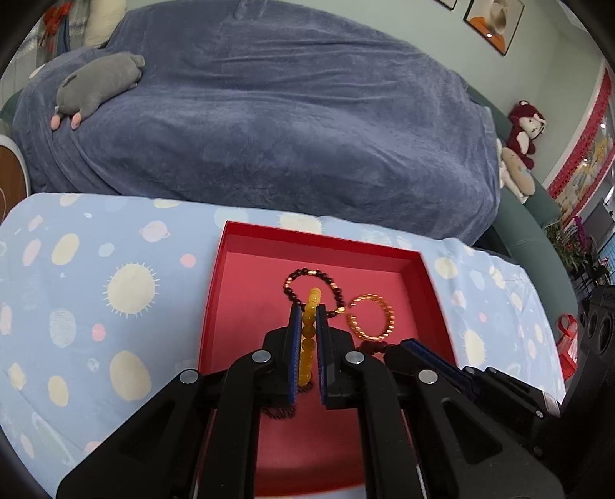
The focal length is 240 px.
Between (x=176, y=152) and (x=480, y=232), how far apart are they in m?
1.34

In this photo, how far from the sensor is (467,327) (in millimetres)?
286

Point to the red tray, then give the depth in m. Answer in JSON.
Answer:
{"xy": [246, 245], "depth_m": 0.253}

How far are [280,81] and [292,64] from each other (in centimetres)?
10.6

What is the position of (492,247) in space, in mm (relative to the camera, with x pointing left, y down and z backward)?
(-919, -13, -916)

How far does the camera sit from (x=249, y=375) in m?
0.07

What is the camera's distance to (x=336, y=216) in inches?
32.69

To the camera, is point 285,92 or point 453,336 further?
point 285,92

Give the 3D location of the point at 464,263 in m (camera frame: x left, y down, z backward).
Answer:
(-0.295, 0.027, -0.378)

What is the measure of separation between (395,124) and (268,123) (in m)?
0.60

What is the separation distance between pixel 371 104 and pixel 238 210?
88.1 cm

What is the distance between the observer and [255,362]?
7.5 centimetres

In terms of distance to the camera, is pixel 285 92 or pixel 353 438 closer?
pixel 353 438

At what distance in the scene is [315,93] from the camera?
0.82 m

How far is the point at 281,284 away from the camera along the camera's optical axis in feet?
0.83

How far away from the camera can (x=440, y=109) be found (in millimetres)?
947

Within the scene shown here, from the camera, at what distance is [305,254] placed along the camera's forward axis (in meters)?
0.27

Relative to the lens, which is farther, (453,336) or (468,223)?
(468,223)

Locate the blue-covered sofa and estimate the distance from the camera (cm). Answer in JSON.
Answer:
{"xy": [288, 114], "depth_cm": 68.3}
